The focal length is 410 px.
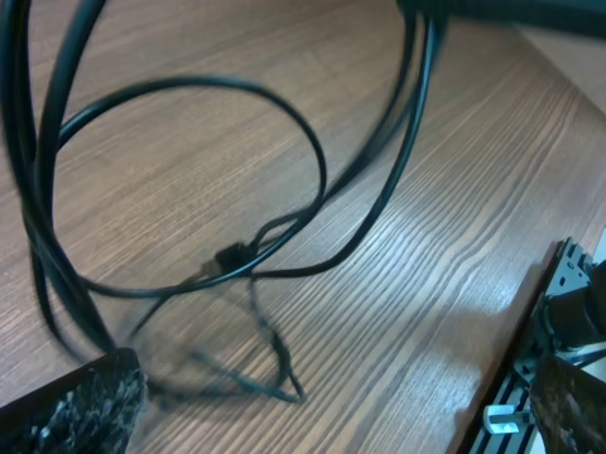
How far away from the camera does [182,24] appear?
515 millimetres

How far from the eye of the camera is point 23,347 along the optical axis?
331mm

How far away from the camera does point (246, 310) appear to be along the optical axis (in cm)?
39.1

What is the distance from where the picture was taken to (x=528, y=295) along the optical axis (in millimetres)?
503

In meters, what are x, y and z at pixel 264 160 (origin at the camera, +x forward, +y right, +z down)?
(0.467, -0.042, -0.075)

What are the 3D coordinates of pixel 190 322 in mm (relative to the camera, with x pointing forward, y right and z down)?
(372, -99, 84)

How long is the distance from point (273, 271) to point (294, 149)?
15.5 cm

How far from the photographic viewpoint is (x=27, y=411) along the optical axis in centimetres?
6.7

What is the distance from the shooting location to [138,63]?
1.546 feet

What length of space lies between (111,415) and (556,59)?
95.3 cm

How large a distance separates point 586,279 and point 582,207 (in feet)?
0.519

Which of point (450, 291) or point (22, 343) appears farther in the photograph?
point (450, 291)

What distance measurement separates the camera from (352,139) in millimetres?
521

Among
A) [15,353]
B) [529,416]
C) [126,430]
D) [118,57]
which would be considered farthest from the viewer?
[118,57]

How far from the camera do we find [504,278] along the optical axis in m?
0.503

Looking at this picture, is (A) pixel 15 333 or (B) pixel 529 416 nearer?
(A) pixel 15 333

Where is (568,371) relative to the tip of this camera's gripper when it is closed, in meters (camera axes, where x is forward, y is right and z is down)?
(-0.017, 0.046, -0.004)

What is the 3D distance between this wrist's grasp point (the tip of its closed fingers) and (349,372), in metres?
0.320

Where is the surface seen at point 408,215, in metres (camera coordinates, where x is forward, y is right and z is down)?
(0.497, 0.131, -0.015)

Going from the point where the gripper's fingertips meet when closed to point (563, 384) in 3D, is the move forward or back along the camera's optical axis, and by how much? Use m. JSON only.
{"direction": "back", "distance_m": 0.017}

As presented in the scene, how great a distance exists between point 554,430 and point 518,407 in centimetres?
40.3

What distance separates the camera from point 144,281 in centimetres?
37.5

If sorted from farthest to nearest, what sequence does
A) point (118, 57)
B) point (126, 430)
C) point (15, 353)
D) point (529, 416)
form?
point (118, 57) > point (529, 416) > point (15, 353) > point (126, 430)

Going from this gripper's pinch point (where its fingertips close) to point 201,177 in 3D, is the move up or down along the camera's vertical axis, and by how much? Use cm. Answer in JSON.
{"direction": "up", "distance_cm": 8.5}

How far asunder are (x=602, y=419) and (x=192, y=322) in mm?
345

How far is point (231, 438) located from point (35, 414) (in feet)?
1.024

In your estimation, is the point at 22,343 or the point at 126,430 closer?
the point at 126,430
